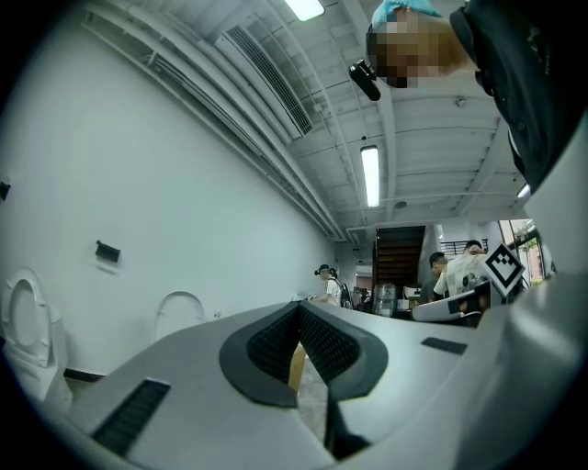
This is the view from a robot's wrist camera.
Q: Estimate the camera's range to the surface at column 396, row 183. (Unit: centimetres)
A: 199.0 centimetres
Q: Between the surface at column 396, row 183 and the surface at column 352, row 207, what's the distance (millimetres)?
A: 1097 millimetres
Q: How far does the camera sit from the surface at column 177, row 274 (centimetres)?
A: 90.7 centimetres
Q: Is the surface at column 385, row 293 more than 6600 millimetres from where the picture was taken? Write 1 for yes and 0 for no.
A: 0
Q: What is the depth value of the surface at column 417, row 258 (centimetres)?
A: 331.2 centimetres
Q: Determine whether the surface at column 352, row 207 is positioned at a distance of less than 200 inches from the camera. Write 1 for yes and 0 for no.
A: 1
